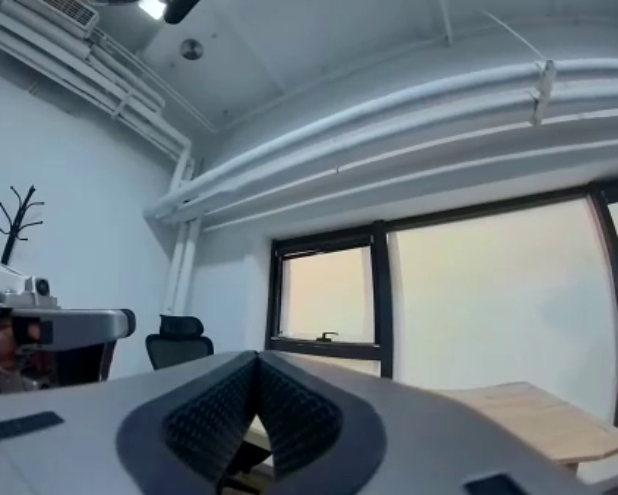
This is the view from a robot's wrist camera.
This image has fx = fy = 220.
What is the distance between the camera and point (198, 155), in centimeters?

236 cm

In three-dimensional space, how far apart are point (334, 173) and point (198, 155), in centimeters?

184 cm

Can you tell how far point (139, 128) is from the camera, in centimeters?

157 cm

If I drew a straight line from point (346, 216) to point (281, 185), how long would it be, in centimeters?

50 cm

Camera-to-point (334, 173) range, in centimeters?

151 cm

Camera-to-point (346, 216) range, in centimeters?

158 cm

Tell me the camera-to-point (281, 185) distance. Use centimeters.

151 cm

